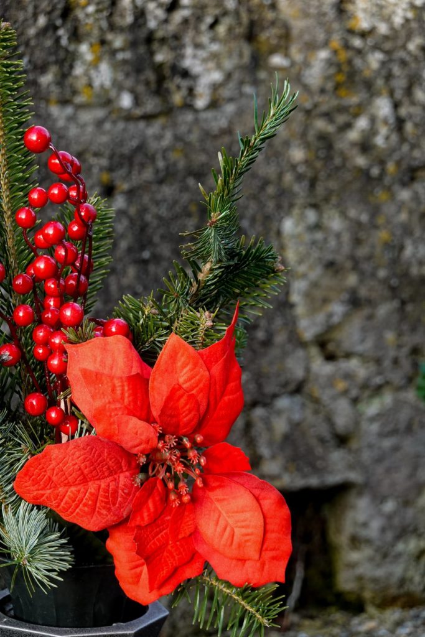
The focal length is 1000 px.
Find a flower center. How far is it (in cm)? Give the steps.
Location: (174, 466)
Edge pixels: (157, 425), (183, 503)
Apparent size = √((183 − 157)² + (503 − 425)²) = 82 px
Physical size ≈ 5.2 cm
Depth = focal length × physical size ÷ apparent size = 1000 × 5.2 ÷ 82 = 63.4 cm
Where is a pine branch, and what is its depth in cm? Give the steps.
Location: (215, 260)
Edge pixels: (152, 363), (288, 84)
Apparent size = √((288 − 152)² + (363 − 84)²) = 310 px
Physical size ≈ 21.1 cm
Depth = focal length × physical size ÷ apparent size = 1000 × 21.1 ÷ 310 = 68.1 cm
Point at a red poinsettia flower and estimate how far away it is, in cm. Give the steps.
Location: (162, 469)
Edge pixels: (83, 344), (236, 584)
Apparent size = √((236 − 83)² + (584 − 344)²) = 285 px
Physical size ≈ 17.5 cm
Depth = focal length × physical size ÷ apparent size = 1000 × 17.5 ÷ 285 = 61.4 cm
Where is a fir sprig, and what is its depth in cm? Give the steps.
Location: (232, 181)
Edge pixels: (197, 260), (285, 81)
Apparent size = √((285 − 197)² + (260 − 81)²) = 199 px
Physical size ≈ 13.4 cm
Depth = focal length × physical size ÷ apparent size = 1000 × 13.4 ÷ 199 = 67.3 cm
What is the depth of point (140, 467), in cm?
63.7
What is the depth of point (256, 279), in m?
0.695
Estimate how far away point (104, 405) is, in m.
0.606
